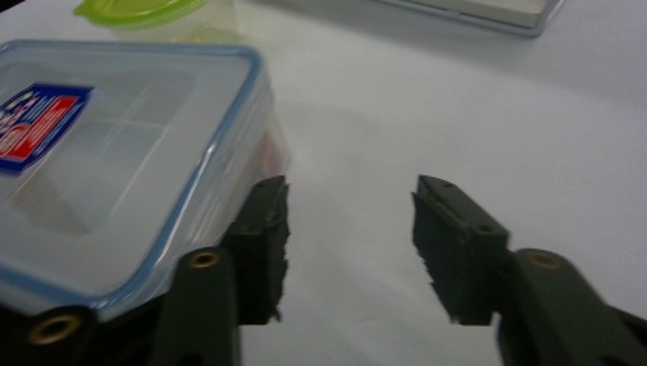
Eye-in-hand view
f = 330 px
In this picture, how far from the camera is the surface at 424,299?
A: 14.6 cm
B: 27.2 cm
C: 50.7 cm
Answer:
A
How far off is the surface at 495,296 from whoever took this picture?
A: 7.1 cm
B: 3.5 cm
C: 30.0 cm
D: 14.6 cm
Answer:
A
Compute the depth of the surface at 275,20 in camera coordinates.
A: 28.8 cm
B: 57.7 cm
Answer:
A
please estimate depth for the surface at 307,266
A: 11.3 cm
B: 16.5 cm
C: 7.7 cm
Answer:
B
